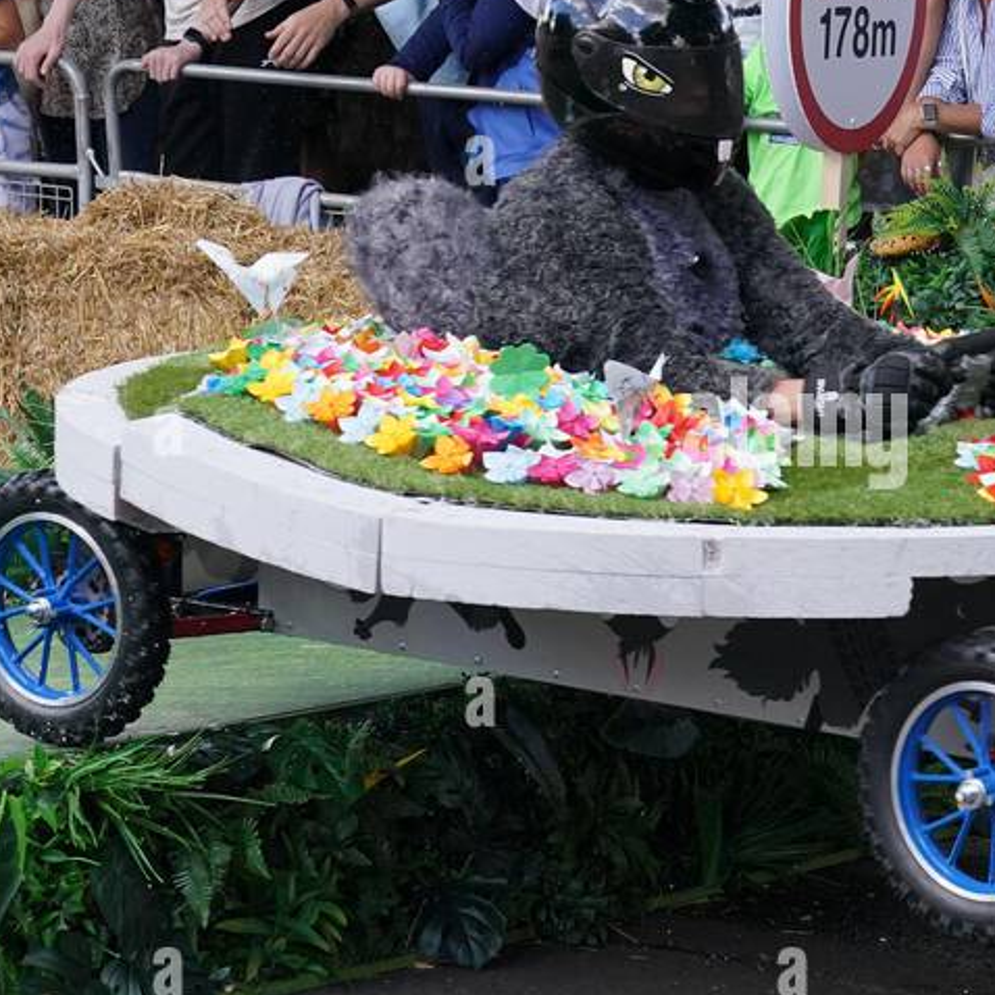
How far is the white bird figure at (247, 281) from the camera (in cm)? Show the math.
Opposite edges: (194, 247), (305, 261)
Physical size ≈ 25.7 cm
Size in the image = √((305 − 194)² + (261 − 247)²) = 112 px
Focal length ≈ 3590 px
Depth = focal length × physical size ÷ size in the image = 3590 × 25.7 ÷ 112 = 823.8 cm
